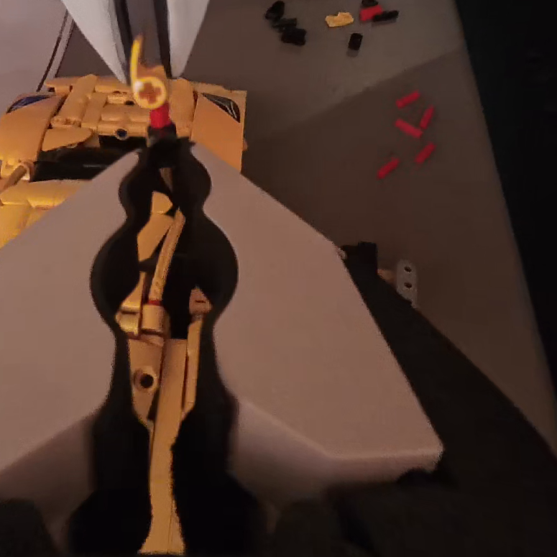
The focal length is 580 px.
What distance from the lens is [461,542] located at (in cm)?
6.6

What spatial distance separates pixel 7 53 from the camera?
34.0 centimetres

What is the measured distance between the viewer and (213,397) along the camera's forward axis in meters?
0.08

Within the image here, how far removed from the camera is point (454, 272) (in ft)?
0.97

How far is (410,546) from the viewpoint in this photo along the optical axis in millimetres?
65

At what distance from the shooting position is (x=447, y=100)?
1.158 feet

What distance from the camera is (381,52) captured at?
1.216ft

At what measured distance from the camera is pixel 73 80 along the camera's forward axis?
290 millimetres
